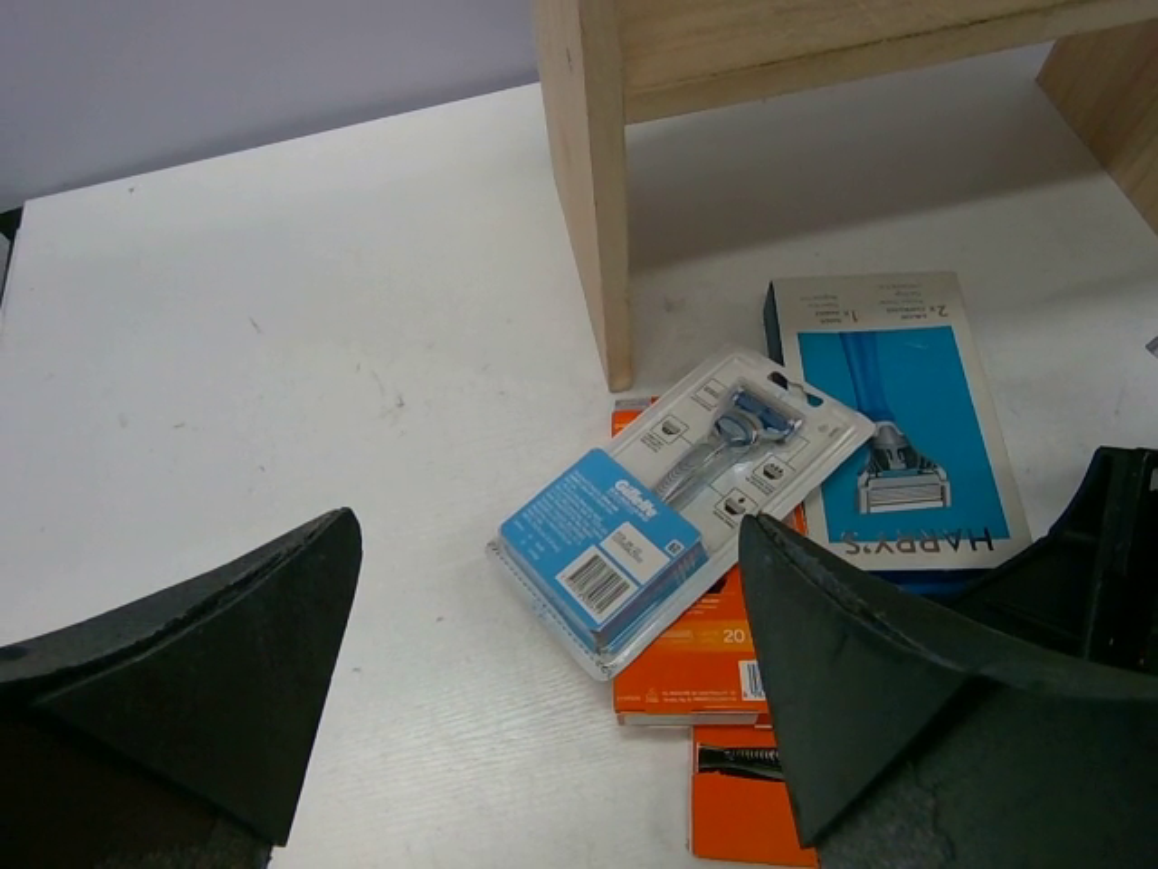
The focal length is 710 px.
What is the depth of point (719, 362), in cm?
42.1
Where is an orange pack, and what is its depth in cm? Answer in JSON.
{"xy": [697, 678], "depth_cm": 32.2}
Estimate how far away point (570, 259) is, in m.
0.507
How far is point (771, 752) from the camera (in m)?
0.331
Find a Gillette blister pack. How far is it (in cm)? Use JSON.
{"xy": [625, 538], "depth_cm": 34.4}
